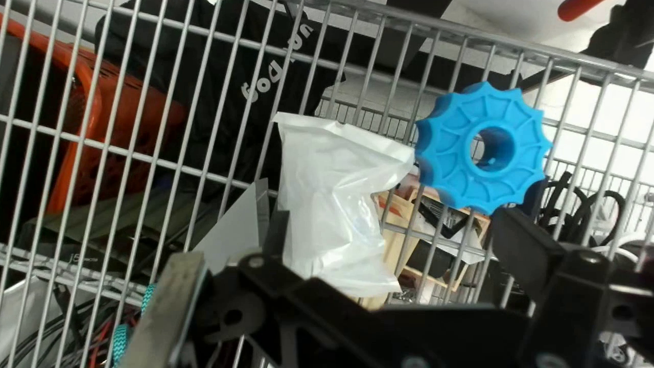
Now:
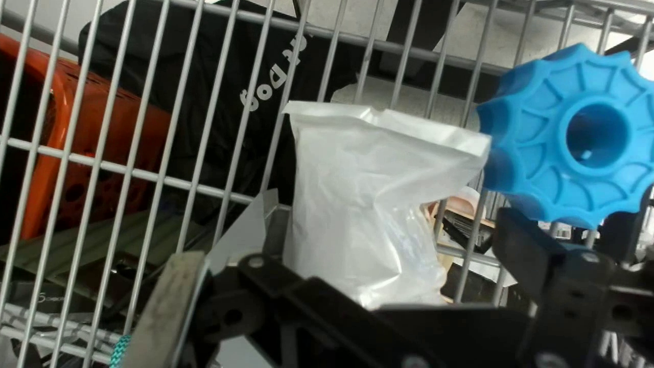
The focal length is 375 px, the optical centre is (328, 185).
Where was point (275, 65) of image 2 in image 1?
[273, 61]
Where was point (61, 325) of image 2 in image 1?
[102, 278]
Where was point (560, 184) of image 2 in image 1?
[467, 182]
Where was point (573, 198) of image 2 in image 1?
[475, 192]
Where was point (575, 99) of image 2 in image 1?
[479, 122]
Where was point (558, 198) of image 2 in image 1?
[465, 192]
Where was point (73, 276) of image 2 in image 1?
[111, 241]
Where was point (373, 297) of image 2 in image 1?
[333, 258]
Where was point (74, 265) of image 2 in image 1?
[112, 233]
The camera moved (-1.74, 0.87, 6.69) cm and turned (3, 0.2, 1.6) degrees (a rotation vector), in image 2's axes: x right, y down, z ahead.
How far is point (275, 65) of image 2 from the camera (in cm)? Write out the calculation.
In image 1: (273, 61)
Lens distortion: small
Corrected for the turn = (273, 61) rotated by (-3, -0.2, -1.6) degrees = (269, 84)
Parallax in y = 84 - 65 = 19 px
Pixels from centre = 84 - 185 = -101 px
Depth = (focal length · move down - pixels from centre · move ahead) / parallax = (375 · 0.87 - (-101) · 6.69) / 19 = (326.25 - (-675.69)) / 19 = 1001.94 / 19 = 52.7 cm
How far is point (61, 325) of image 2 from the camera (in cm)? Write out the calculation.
In image 1: (102, 278)
Lens distortion: small
Corrected for the turn = (102, 278) rotated by (-3, -0.2, -1.6) degrees = (100, 306)
Parallax in x = 100 - 61 = 39 px
Pixels from centre = 100 - 328 = -228 px
Depth = (focal length · move right - pixels from centre · move ahead) / parallax = (375 · (-1.74) - (-228) · 6.69) / 39 = (-652.5 - (-1525.32)) / 39 = 872.82 / 39 = 22.4 cm
